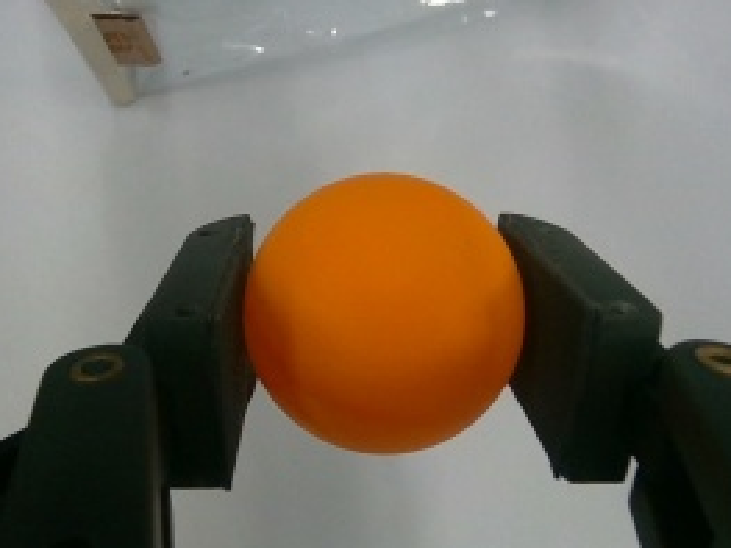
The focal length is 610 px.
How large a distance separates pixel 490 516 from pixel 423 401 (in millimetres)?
182

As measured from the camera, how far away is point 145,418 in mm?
63

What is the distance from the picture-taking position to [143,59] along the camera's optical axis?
0.234m

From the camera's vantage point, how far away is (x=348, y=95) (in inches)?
10.24

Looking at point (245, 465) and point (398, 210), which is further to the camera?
point (245, 465)

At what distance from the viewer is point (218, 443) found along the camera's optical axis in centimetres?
7.8

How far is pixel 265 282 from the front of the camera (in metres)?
0.090

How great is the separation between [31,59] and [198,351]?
0.855 ft

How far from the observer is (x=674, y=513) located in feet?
0.228

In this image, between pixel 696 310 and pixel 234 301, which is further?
pixel 696 310

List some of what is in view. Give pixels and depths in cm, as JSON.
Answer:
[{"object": "orange ball", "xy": [384, 315], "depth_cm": 8.4}]

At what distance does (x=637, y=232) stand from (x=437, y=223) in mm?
187

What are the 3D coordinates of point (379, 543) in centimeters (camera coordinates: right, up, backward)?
(0.5, -11.0, -24.6)

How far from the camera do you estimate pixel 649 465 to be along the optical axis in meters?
0.076

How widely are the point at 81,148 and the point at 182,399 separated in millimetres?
228

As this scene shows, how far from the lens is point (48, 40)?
27.0 cm

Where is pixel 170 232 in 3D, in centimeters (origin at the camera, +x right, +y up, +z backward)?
(-8.5, 1.8, -26.0)

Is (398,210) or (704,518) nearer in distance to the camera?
(704,518)
